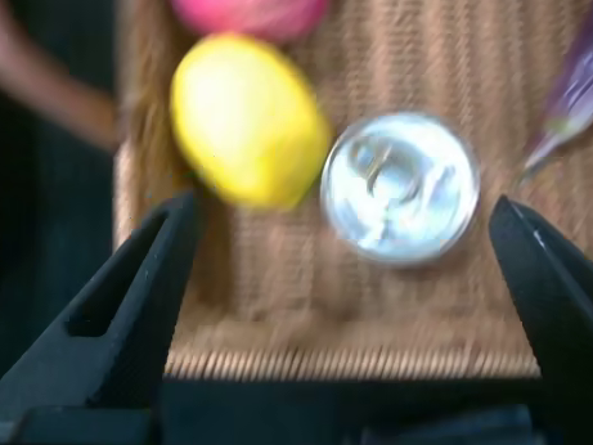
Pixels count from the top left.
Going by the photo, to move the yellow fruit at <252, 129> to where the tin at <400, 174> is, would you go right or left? right
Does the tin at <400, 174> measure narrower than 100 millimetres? yep
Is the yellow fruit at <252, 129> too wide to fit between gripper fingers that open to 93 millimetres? nope
